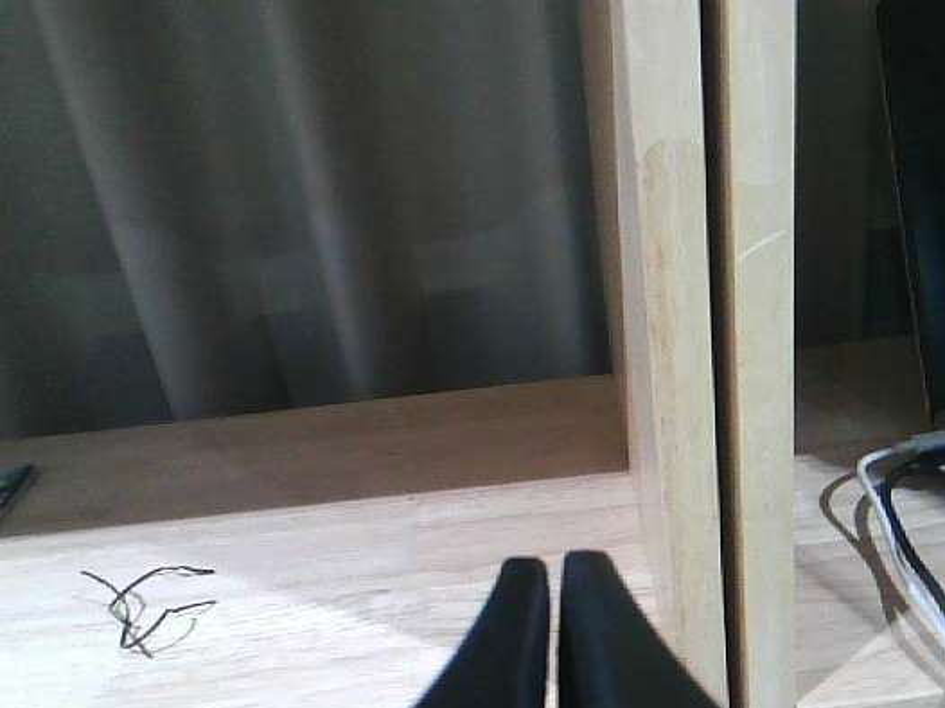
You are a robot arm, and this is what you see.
To center on the upright post at (x=701, y=360), the arm must translate right.
In the gripper's forward direction, the gap from the tips to the upright post at (x=701, y=360) measures 138 mm.
